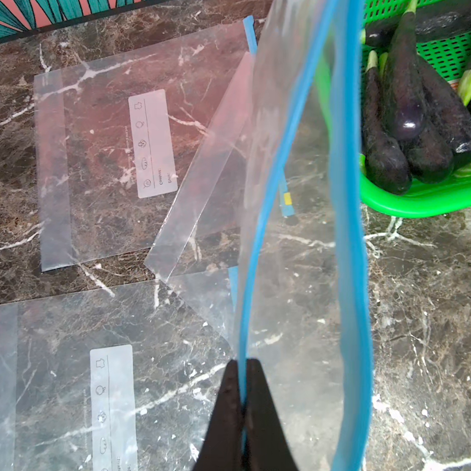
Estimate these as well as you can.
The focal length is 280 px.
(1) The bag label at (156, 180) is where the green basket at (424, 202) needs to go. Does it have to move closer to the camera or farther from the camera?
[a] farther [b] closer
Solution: a
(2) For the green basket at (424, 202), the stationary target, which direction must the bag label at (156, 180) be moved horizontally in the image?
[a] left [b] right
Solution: b
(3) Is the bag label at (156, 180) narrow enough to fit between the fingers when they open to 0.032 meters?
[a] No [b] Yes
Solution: a
